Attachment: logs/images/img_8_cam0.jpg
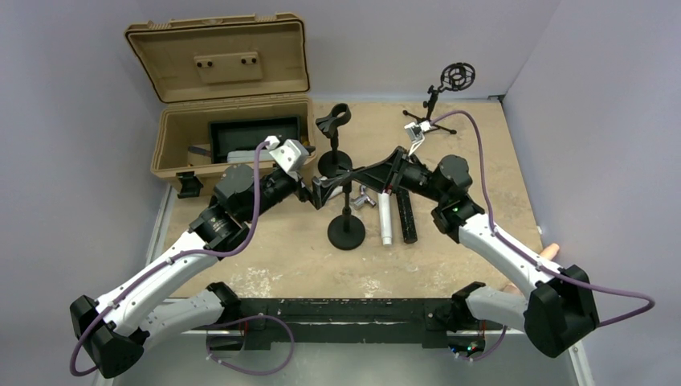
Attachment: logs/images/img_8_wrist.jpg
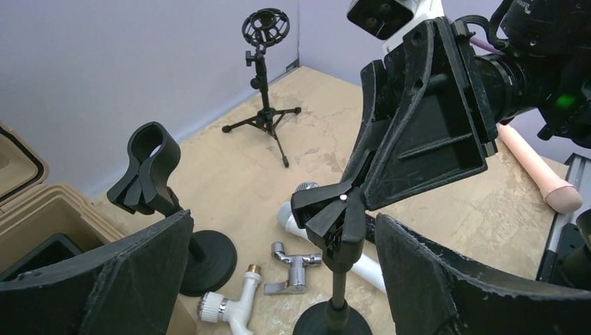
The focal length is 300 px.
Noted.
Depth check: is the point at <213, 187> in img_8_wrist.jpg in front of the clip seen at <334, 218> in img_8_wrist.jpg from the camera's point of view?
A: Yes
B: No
B: No
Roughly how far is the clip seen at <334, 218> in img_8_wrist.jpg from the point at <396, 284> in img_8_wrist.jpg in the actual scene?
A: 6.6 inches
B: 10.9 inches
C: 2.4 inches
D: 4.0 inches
C: 2.4 inches
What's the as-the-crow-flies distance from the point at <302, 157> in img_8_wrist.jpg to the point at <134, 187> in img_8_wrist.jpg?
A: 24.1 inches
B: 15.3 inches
B: 15.3 inches
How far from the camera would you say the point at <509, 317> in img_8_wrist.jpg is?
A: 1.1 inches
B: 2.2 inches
B: 2.2 inches
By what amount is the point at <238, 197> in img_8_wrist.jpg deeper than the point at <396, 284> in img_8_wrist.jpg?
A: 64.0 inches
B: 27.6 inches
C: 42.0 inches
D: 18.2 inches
D: 18.2 inches
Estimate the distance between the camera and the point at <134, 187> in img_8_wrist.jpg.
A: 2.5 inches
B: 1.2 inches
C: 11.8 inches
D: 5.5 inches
C: 11.8 inches
